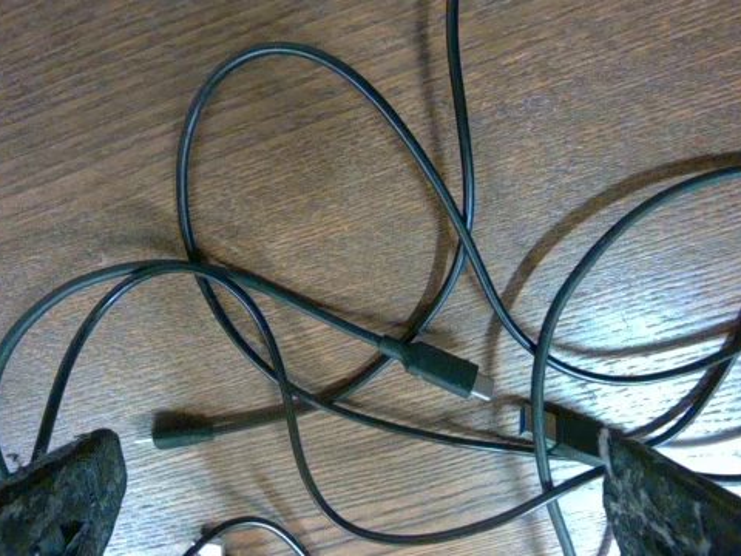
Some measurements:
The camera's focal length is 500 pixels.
> Along the approach vector, what's the offset from the TCP to the small plug at pixel (454, 372) in cm? Leave out the unit.
7.3
> Is the small plug at pixel (454, 372) on the left or right of the gripper as seen in the photo?
right
